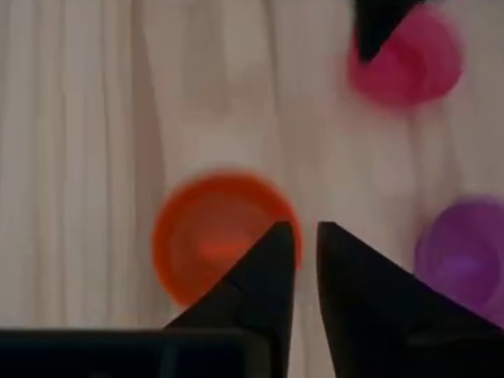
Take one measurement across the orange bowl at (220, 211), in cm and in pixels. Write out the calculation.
Actual size ≈ 11.6 cm
Opposite edges: (153, 255), (291, 206)
Size in the image = √((291 − 153)² + (255 − 206)²) = 146 px
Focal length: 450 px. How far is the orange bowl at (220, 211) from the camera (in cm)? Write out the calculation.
Distance = focal length × actual size ÷ size in the image = 450 × 11.6 ÷ 146 = 35.8 cm
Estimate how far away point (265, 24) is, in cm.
46.6
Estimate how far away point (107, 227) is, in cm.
39.7
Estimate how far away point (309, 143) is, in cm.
43.8
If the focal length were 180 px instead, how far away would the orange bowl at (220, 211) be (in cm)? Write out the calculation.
Distance = focal length × actual size ÷ size in the image = 180 × 11.6 ÷ 146 = 14.3 cm
